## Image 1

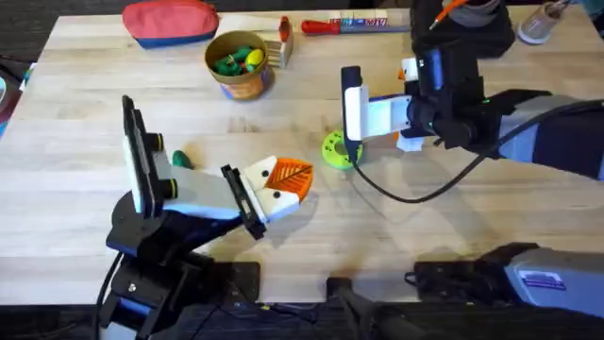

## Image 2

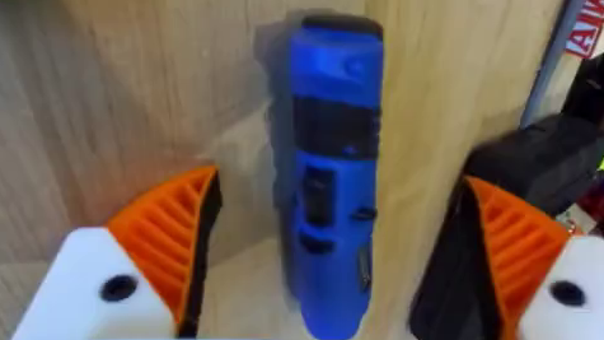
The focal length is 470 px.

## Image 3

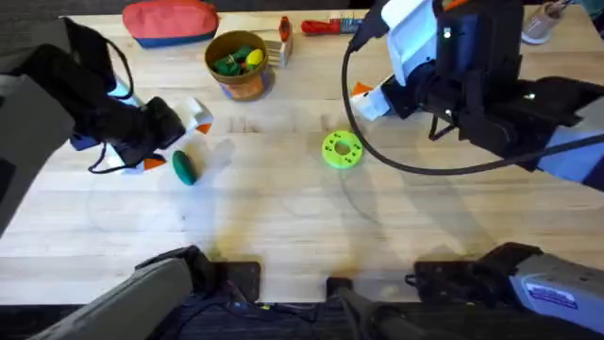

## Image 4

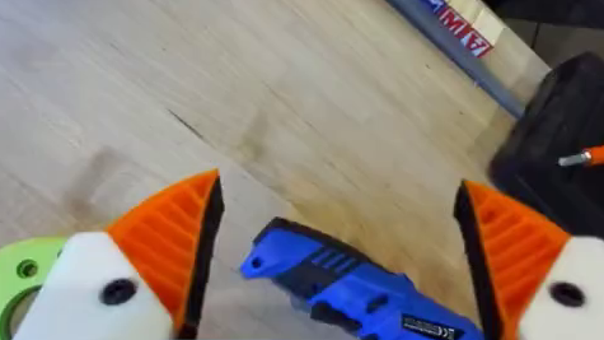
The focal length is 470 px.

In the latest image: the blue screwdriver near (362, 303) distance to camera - 30.0 centimeters
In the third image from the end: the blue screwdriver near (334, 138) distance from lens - 18.1 centimeters
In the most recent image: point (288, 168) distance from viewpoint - 35.2 centimeters
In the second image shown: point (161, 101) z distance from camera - 17.1 centimeters
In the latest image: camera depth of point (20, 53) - 30.7 centimeters
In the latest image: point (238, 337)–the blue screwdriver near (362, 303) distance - 8.4 centimeters
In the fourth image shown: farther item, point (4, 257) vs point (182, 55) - point (182, 55)
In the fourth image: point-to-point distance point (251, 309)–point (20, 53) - 21.9 centimeters
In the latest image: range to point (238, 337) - 30.6 centimeters
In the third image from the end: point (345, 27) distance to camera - 17.0 centimeters
